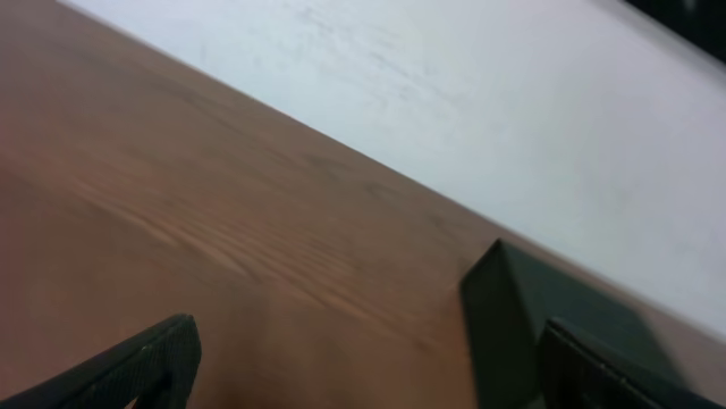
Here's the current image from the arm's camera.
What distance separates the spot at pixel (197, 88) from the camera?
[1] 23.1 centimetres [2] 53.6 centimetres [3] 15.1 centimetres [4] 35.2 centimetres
2
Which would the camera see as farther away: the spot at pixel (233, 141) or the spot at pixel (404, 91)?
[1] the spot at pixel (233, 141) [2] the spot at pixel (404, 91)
2
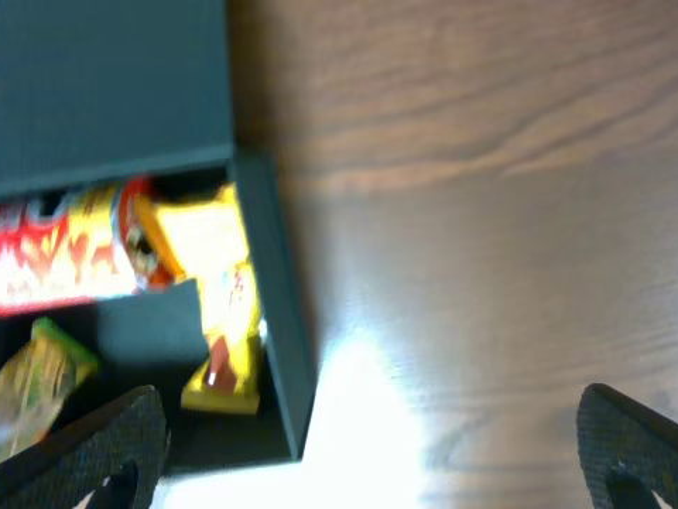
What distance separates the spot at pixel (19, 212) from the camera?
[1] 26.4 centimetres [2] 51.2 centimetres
1
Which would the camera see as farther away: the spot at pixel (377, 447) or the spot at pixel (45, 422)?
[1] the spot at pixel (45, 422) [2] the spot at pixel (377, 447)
2
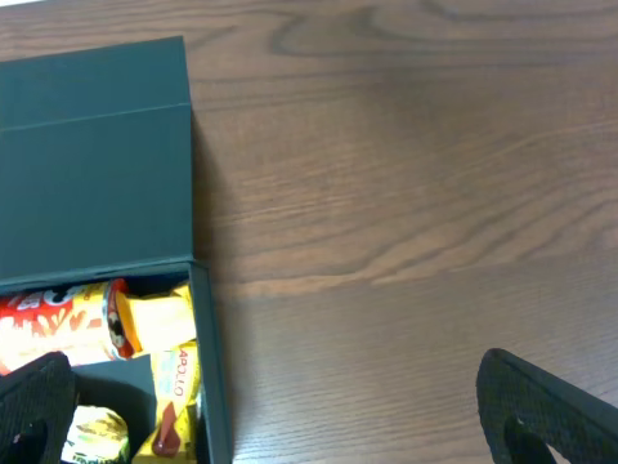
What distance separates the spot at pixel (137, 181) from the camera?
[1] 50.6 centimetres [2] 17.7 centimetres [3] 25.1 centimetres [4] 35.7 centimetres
4
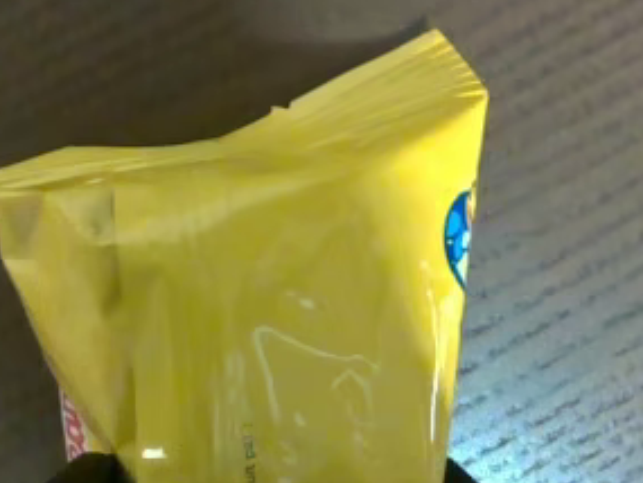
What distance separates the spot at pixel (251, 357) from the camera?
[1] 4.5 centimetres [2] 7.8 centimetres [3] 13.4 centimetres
2
